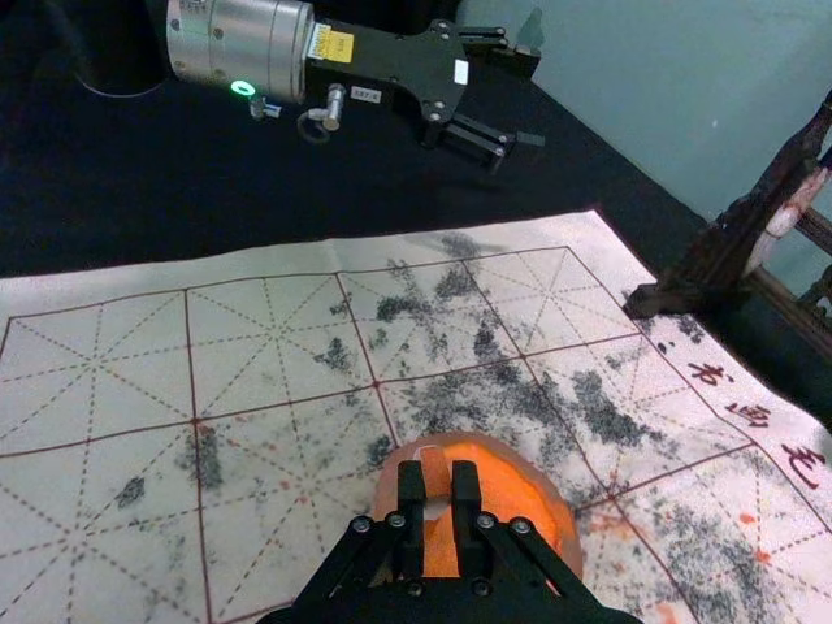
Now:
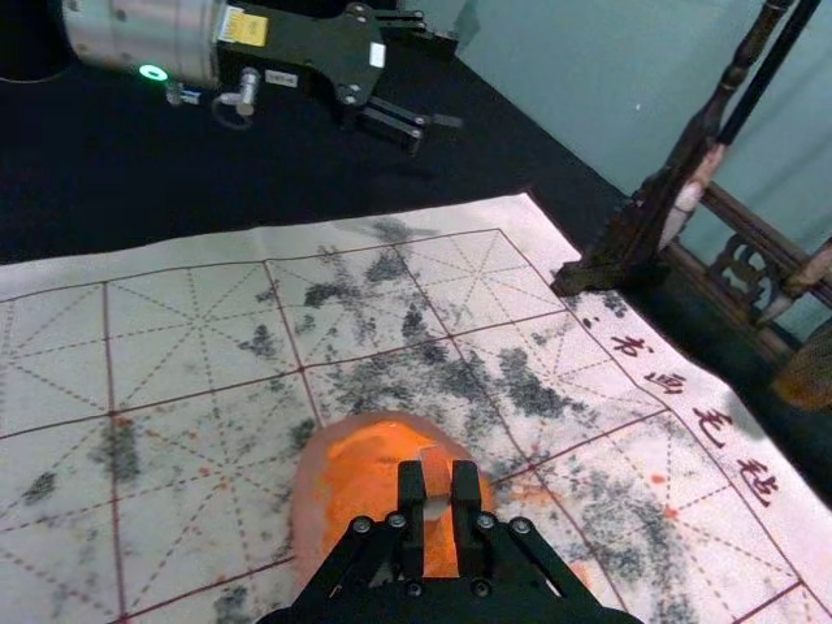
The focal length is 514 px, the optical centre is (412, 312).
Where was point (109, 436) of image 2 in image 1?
[193, 443]
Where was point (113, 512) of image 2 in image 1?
[199, 520]
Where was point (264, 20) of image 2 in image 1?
[351, 37]
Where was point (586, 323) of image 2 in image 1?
[662, 347]
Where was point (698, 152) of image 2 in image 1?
[795, 175]
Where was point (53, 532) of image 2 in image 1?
[144, 536]
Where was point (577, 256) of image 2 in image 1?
[652, 278]
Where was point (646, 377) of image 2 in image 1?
[728, 408]
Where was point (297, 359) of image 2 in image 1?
[371, 374]
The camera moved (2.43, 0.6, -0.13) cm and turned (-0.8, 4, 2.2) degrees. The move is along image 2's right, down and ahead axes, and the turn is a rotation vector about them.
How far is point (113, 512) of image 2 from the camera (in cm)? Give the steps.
Same point in image 1: (199, 520)
Lens distortion: small
Corrected for the turn = (199, 520) rotated by (0.8, -4, -2.2) degrees = (165, 527)
Parallax in x = 165 − 113 = 52 px
Pixels from centre = 165 − 412 = -247 px
Depth = (focal length × move right − pixels from centre × move ahead) / parallax = (514 × 2.43 − (-247) × (-0.13)) / 52 = (1249.02 − 32.11) / 52 = 1216.91 / 52 = 23.4 cm
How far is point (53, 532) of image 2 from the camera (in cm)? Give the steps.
Same point in image 1: (144, 536)
Lens distortion: small
Corrected for the turn = (144, 536) rotated by (0.8, -4, -2.2) degrees = (108, 547)
Parallax in x = 108 − 53 = 55 px
Pixels from centre = 108 − 412 = -304 px
Depth = (focal length × move right − pixels from centre × move ahead) / parallax = (514 × 2.43 − (-304) × (-0.13)) / 55 = (1249.02 − 39.52) / 55 = 1209.5 / 55 = 22.0 cm
